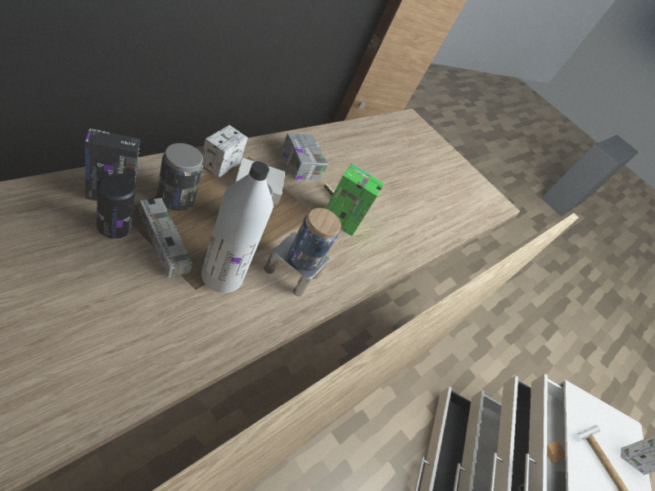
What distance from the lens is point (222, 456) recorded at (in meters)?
0.643

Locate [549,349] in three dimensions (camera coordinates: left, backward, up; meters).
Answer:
(-1.146, -2.372, -0.534)

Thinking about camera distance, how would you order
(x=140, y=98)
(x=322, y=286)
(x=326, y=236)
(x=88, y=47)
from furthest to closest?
(x=140, y=98)
(x=88, y=47)
(x=322, y=286)
(x=326, y=236)

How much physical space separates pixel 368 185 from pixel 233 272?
40.1cm

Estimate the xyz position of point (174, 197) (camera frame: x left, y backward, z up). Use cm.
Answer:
(33.3, -100.2, 10.4)

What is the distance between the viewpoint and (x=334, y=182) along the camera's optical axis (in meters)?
1.319

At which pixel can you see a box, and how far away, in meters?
[223,150], 1.094 meters

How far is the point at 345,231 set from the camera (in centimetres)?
119.7

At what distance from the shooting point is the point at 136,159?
0.906 meters

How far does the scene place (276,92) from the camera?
5.707 ft

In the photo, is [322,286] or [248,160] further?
[248,160]

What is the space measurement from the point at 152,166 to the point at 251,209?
1.472ft

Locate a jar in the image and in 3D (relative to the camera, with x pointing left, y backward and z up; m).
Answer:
(179, 176), at (0.308, -0.957, 0.144)

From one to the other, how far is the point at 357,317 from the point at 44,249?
1383mm

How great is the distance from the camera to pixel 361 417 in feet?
5.713

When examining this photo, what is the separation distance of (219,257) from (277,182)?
1.186ft

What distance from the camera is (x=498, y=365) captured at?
216.8 cm

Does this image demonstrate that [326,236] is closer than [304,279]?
Yes

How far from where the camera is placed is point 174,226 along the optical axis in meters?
0.968
